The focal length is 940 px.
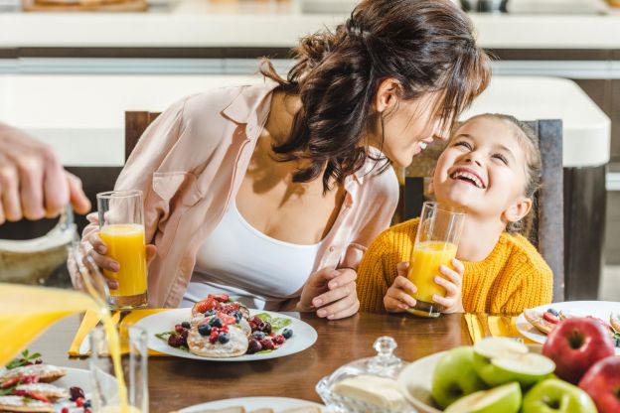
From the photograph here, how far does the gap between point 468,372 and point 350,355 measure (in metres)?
0.42

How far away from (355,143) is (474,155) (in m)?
0.25

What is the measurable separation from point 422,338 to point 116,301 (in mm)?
524

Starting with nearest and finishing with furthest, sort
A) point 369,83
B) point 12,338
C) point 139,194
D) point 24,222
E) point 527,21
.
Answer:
point 12,338 < point 139,194 < point 369,83 < point 24,222 < point 527,21

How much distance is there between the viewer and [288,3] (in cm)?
440

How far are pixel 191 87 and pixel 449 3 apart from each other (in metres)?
1.44

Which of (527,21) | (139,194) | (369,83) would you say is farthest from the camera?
(527,21)

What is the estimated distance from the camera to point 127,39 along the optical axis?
3.93 m

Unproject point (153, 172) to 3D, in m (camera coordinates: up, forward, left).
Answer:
(0.07, 1.91, 0.32)

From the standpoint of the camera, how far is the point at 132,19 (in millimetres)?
3906

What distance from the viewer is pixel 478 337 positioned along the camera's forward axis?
1.57m

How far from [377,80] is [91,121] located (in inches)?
41.7

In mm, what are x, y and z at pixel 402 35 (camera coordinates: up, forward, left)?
(331, 1807, -179)

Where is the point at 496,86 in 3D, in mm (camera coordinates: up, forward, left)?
(428, 3344, -666)

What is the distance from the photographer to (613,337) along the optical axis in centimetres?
154

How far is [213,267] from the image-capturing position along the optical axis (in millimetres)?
2000

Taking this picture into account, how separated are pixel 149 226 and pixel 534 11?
2.90 m

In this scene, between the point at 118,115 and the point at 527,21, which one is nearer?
the point at 118,115

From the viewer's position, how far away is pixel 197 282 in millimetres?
2031

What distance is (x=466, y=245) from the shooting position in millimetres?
2035

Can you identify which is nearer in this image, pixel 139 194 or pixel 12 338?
pixel 12 338

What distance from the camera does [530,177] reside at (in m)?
2.03

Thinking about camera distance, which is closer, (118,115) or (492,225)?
(492,225)
